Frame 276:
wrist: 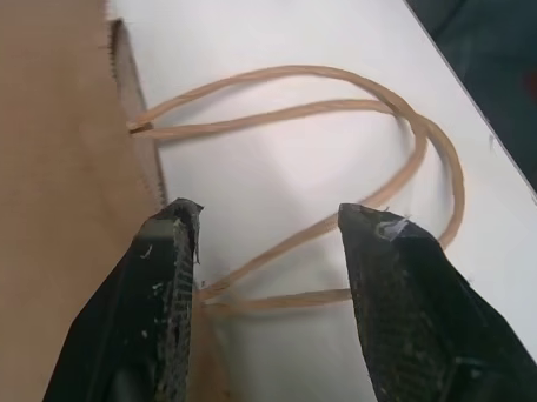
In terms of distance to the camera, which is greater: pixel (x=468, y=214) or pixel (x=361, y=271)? pixel (x=468, y=214)
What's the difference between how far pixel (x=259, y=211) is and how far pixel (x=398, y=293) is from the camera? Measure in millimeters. 93 mm
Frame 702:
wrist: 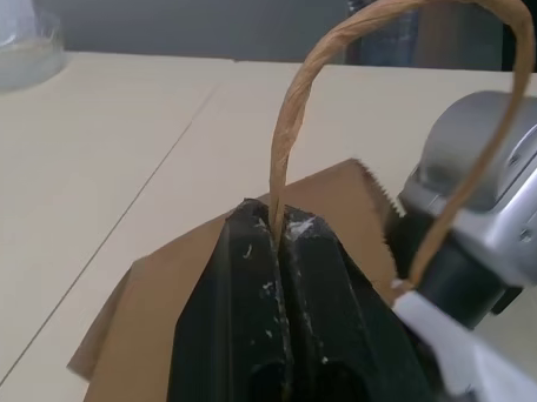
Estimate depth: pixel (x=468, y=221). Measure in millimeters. 190 mm
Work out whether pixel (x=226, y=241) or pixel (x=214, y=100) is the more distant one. pixel (x=214, y=100)
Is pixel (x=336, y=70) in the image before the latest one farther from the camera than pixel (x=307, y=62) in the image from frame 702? yes
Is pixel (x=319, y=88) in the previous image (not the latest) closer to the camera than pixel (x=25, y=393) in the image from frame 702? yes
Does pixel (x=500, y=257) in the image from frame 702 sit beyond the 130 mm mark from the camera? yes
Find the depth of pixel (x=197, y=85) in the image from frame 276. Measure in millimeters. 186 mm
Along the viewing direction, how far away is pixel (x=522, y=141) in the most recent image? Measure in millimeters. 180 mm
